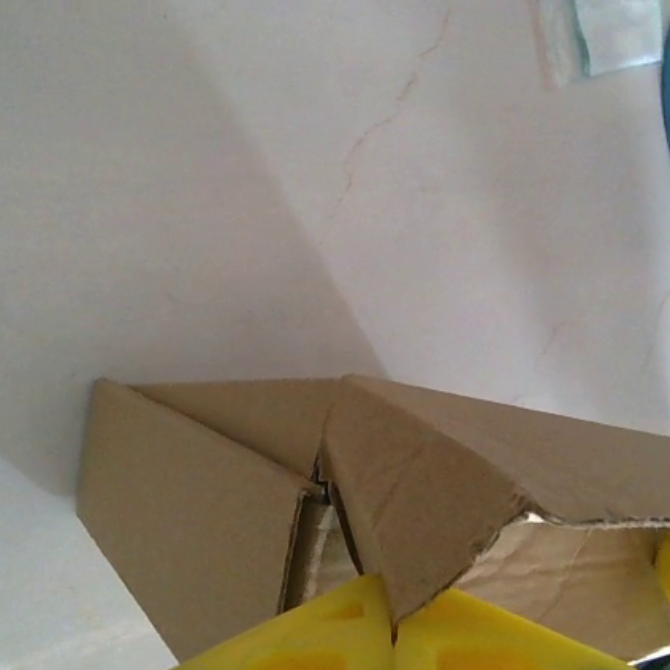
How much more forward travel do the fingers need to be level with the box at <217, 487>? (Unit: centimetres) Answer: Along where the gripper points, the separation between its tips and the box at <217, 487> is 4.7 cm.
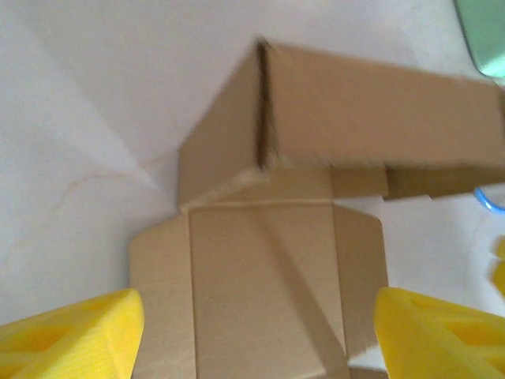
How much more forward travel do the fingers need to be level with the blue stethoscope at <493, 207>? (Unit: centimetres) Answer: Along where the gripper points, the separation between its tips and the blue stethoscope at <493, 207> is 28.5 cm.
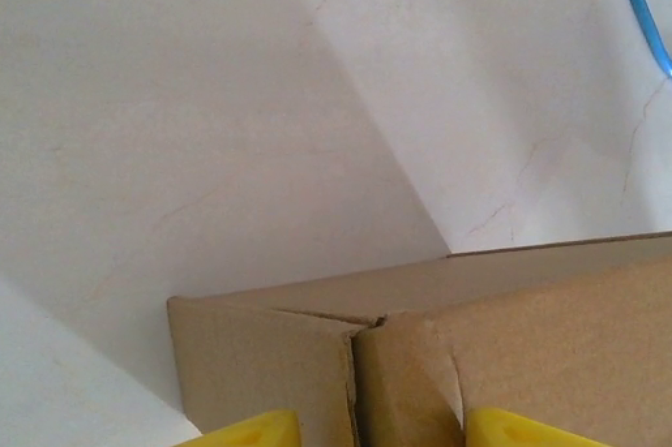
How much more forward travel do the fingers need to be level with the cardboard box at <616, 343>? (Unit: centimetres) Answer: Along where the gripper points, the separation between its tips and the cardboard box at <616, 343> is 3.5 cm.
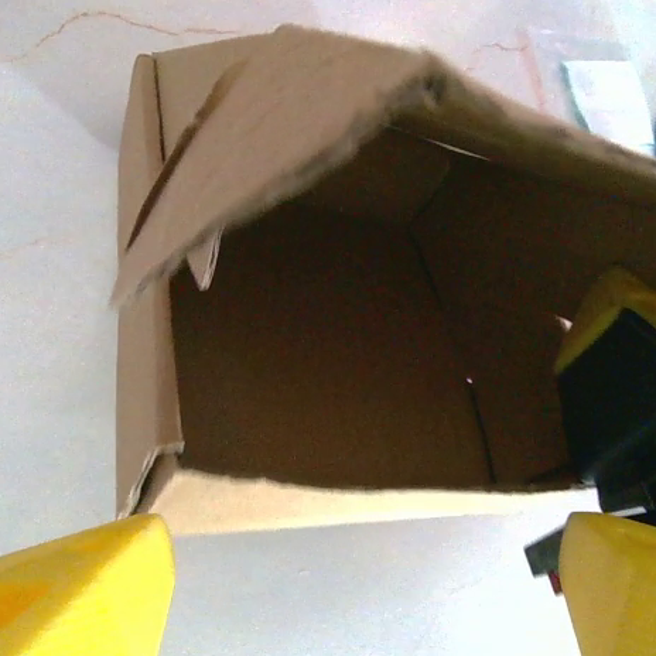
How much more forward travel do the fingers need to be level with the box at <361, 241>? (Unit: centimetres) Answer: Along where the gripper points, the separation between its tips and the box at <361, 241> is 18.8 cm.
